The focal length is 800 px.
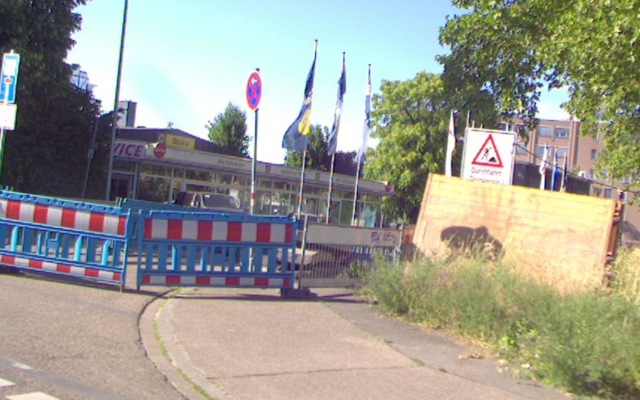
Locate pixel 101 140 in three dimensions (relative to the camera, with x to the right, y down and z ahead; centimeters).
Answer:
(-625, -164, 2316)

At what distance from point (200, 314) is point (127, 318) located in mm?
968

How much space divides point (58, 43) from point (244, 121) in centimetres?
5559

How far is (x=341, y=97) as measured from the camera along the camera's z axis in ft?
109

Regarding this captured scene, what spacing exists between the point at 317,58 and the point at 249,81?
66.1 feet

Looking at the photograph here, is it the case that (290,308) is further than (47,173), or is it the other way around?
(47,173)

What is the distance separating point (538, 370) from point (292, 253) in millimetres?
6485

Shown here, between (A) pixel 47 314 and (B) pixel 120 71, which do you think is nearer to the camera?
(A) pixel 47 314

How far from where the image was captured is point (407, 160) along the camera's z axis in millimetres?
61979

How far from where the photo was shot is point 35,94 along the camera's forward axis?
71.5 ft

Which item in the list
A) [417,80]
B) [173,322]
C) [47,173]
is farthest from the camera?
[417,80]

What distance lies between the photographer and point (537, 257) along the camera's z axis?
39.6ft

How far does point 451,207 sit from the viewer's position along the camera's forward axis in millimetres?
12836

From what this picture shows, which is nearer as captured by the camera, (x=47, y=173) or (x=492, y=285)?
(x=492, y=285)

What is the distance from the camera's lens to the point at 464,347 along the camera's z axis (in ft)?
27.4

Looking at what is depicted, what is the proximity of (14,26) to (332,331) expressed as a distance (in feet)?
51.8

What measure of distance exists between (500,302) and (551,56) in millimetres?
11592

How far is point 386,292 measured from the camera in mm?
9907

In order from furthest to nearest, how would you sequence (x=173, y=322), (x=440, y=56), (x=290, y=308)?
1. (x=440, y=56)
2. (x=290, y=308)
3. (x=173, y=322)

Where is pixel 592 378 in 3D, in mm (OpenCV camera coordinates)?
(2309, 1458, 6661)

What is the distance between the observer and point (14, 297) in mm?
9088

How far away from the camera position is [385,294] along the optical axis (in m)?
9.98

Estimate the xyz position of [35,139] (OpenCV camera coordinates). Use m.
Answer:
(-7.61, -1.57, 21.63)
